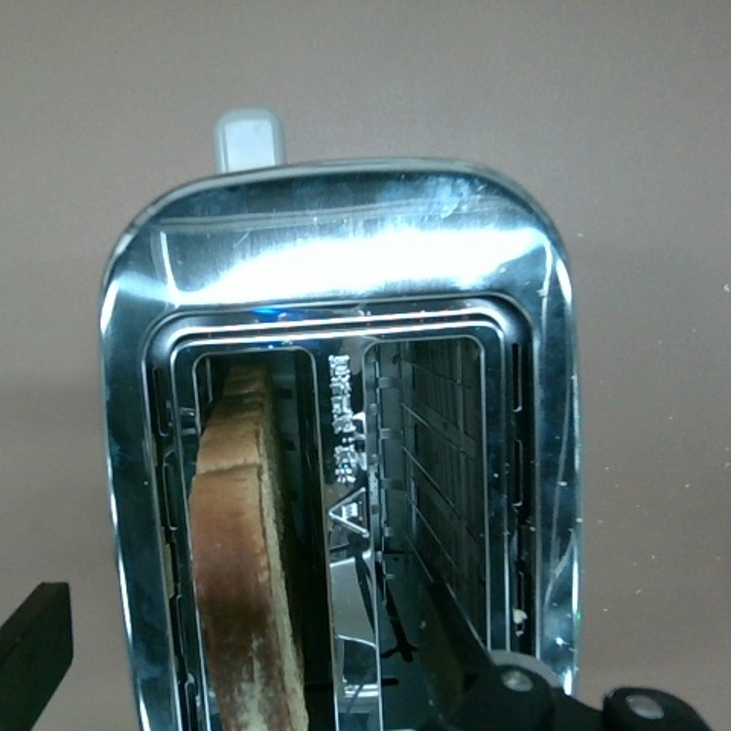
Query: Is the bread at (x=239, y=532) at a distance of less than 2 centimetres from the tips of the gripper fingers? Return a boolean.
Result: False
